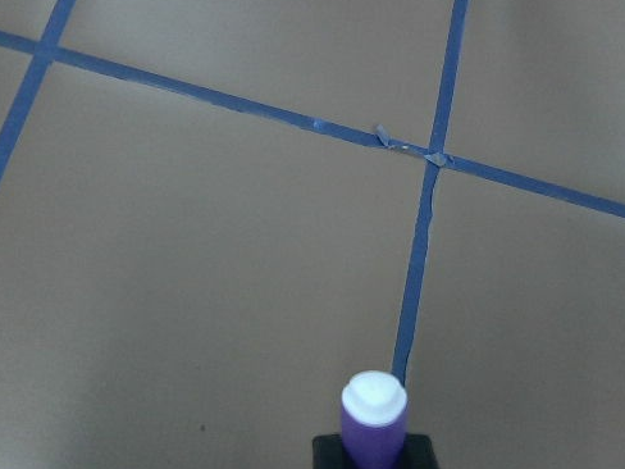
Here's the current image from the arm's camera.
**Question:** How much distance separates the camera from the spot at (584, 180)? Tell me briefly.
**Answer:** Depth: 377 mm.

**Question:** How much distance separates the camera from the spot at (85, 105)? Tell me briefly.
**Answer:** Depth: 341 mm.

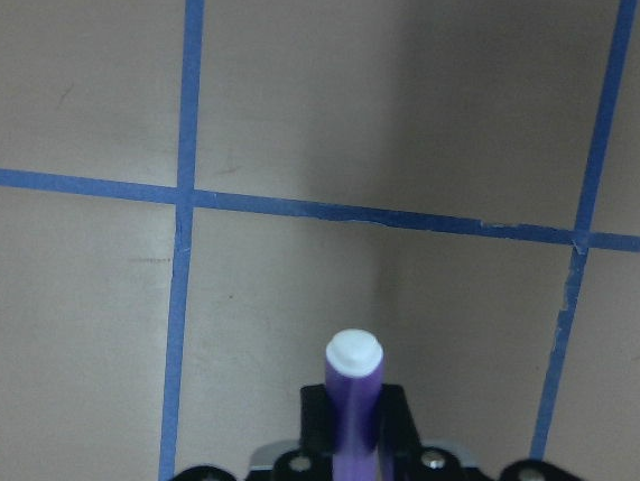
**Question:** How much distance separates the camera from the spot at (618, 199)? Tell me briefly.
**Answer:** Depth: 310 mm.

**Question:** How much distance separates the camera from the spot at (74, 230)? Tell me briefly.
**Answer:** Depth: 303 mm.

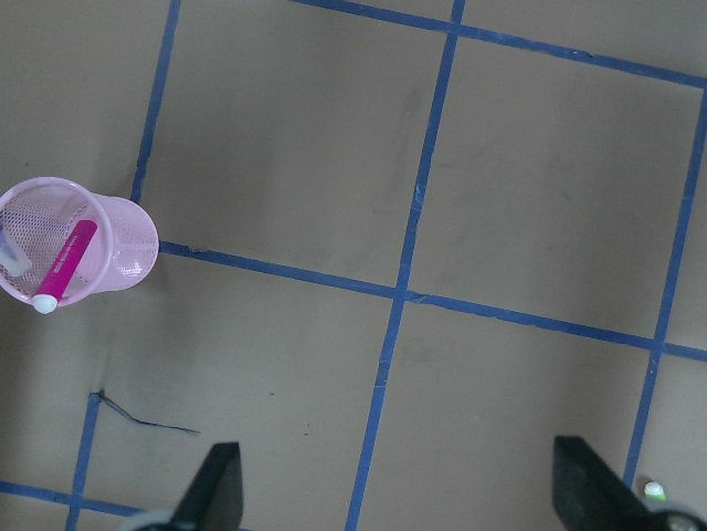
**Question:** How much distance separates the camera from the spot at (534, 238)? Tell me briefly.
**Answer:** Depth: 457 mm.

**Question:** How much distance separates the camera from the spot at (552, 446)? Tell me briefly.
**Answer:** Depth: 462 mm.

